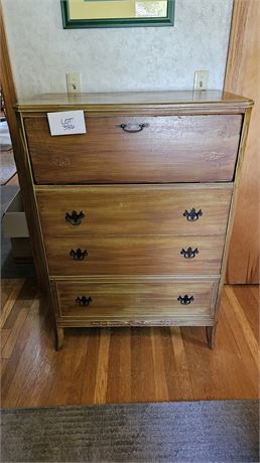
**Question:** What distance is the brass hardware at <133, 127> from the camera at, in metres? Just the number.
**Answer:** 1.536

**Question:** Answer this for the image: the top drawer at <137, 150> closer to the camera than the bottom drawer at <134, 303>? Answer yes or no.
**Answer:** Yes

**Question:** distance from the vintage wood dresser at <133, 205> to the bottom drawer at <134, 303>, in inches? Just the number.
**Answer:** 19.7

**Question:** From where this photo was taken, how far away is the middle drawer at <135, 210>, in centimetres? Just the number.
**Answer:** 167.2

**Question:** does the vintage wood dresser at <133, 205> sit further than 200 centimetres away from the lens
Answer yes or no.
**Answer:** No

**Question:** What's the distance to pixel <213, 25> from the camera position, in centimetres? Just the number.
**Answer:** 186.9

